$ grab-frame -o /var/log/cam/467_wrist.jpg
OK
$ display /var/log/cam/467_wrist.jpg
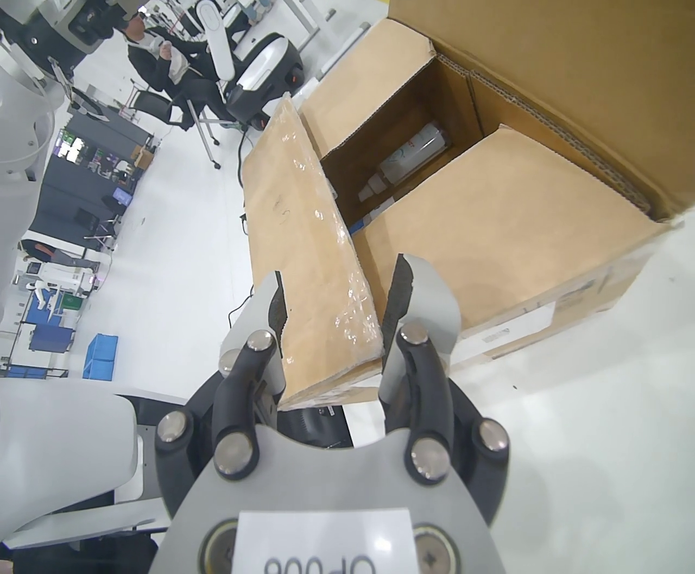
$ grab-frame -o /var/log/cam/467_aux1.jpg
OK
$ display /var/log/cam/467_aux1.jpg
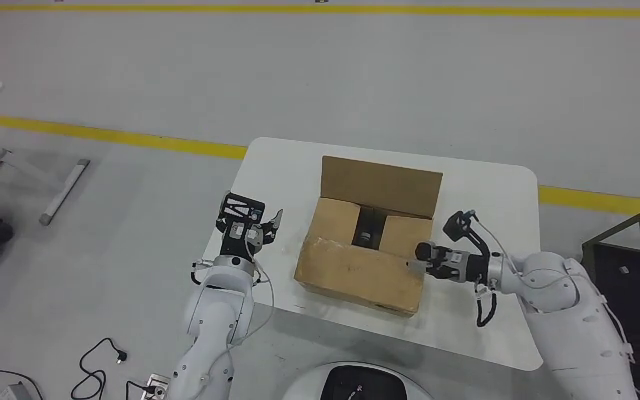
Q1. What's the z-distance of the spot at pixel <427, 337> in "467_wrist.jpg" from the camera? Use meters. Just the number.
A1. 0.084

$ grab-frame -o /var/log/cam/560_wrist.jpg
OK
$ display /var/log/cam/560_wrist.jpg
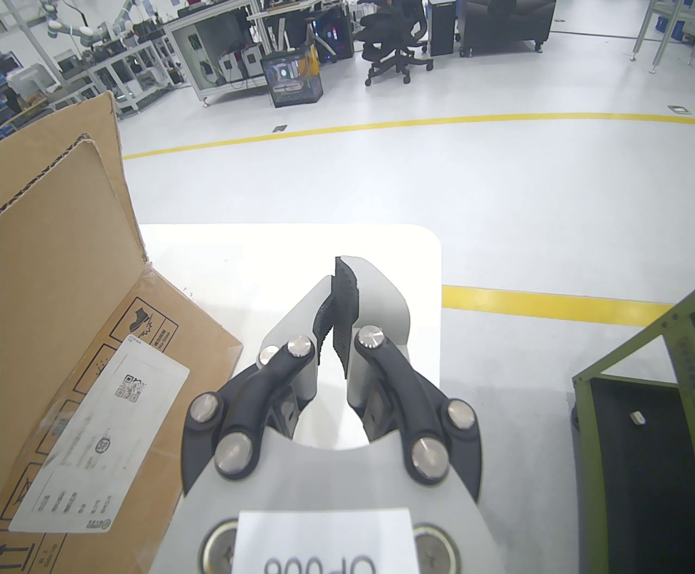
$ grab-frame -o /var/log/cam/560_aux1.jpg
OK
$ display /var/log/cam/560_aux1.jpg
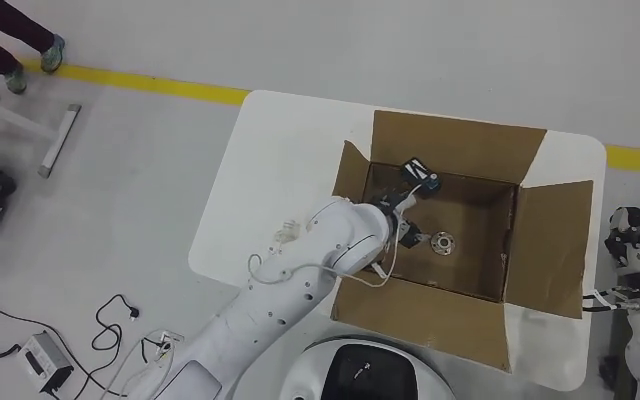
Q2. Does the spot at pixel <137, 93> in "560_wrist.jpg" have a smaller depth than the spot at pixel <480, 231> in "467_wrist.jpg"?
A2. No

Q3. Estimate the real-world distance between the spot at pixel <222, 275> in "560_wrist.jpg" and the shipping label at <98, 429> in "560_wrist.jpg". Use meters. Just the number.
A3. 0.265

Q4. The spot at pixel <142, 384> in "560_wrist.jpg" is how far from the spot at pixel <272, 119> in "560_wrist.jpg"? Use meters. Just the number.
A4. 2.743

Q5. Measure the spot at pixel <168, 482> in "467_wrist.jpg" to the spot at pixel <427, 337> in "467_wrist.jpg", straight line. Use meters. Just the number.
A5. 0.078

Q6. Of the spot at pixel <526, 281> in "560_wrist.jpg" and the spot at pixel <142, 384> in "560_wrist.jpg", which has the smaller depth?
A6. spot at pixel <142, 384> in "560_wrist.jpg"

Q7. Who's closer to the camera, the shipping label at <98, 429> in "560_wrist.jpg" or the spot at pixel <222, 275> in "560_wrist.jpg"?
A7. shipping label at <98, 429> in "560_wrist.jpg"

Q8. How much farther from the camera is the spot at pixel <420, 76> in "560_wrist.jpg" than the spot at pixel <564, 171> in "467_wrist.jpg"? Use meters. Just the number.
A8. 2.271

